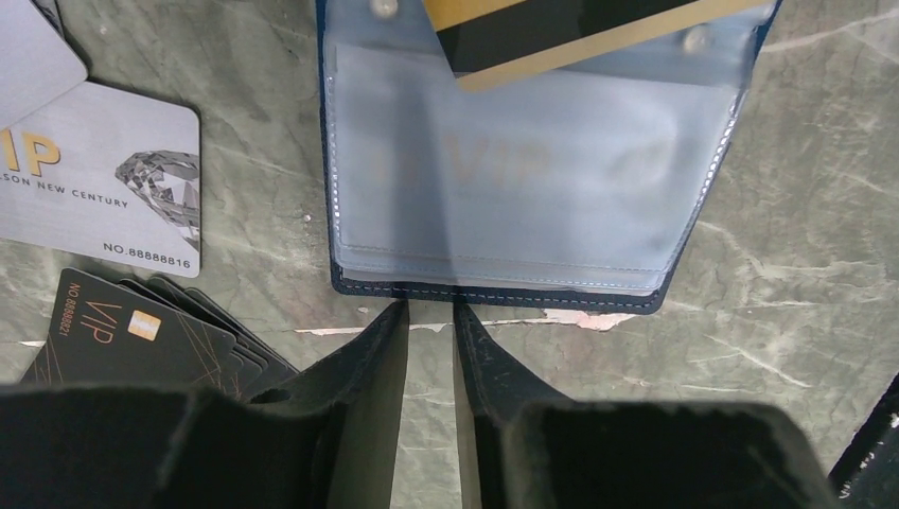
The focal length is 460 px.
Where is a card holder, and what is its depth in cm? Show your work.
Pixel: (519, 191)
Edge pixels: (324, 154), (723, 158)
Size in pixels = sqrt((723 - 324)^2 + (158 - 154)^2) = 399 px
Real size ≈ 10.0 cm
Depth = focal length * real size / size in pixels = 460 * 10.0 / 399 = 11.5 cm
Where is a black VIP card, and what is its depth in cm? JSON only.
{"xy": [120, 338], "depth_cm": 15.2}
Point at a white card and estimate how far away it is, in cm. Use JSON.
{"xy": [101, 153], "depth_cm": 12.1}
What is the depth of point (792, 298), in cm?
15.0
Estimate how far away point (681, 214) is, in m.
0.121
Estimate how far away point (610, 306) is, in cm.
14.4
